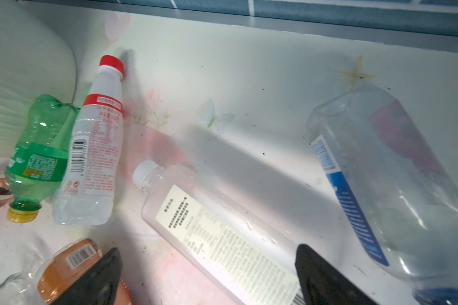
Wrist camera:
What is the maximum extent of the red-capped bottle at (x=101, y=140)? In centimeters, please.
20.2cm
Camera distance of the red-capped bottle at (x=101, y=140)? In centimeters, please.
20.8cm
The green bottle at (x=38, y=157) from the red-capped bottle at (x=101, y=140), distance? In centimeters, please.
9.0cm
